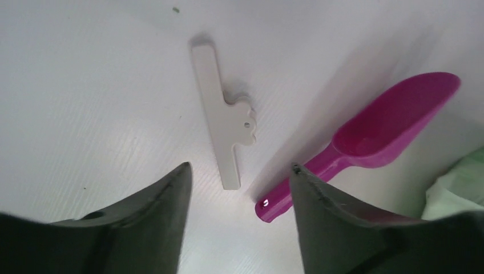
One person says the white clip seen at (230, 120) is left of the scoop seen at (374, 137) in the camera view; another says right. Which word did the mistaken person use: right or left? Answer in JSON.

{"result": "right"}

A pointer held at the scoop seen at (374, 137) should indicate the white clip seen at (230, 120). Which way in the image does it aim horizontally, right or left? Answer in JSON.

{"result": "left"}

